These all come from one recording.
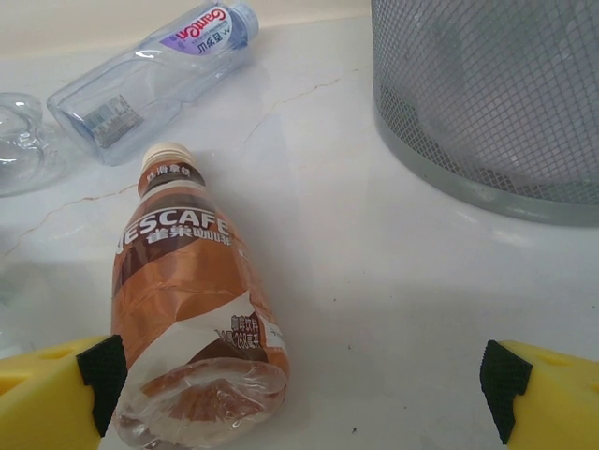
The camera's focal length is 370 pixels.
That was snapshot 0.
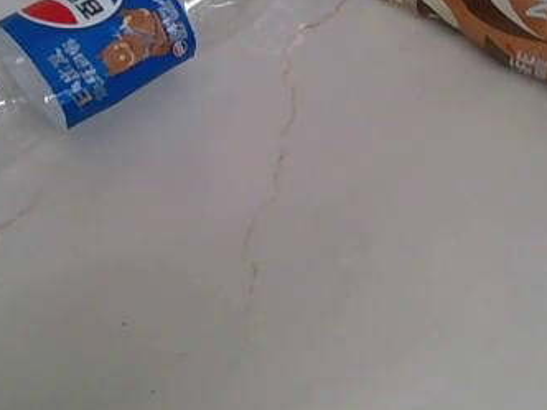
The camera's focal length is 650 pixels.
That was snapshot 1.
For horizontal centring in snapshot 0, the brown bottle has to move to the right.
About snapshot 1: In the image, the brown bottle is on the right.
